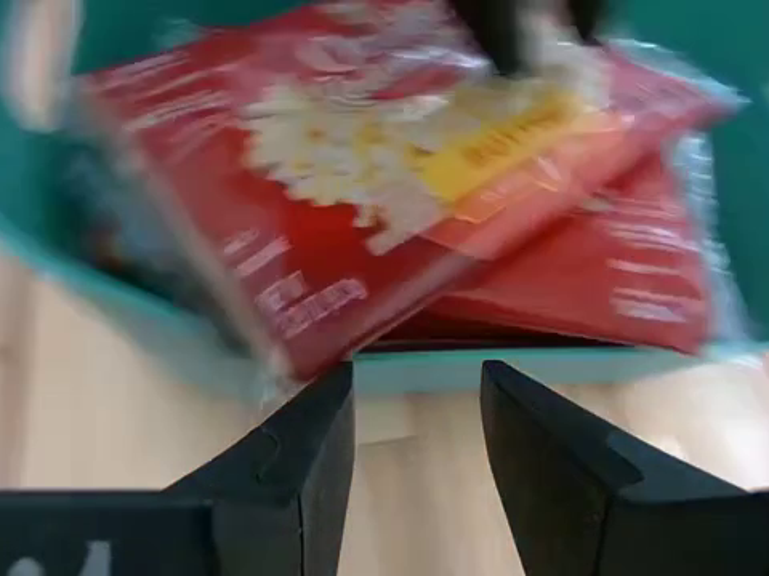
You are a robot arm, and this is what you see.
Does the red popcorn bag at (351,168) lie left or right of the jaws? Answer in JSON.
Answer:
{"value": "left"}
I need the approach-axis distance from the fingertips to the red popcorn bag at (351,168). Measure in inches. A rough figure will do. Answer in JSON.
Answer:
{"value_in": 1}
